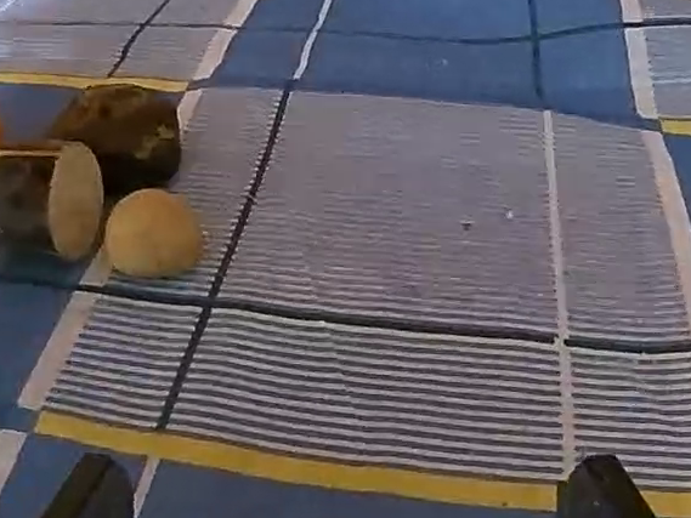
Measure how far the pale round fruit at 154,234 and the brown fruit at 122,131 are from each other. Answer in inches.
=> approx. 2.0 inches
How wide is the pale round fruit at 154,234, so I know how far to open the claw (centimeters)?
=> approx. 2.7 centimeters
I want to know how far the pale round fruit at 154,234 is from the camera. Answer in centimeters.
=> approx. 20.0 centimeters
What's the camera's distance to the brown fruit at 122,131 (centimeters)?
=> approx. 23.0 centimeters
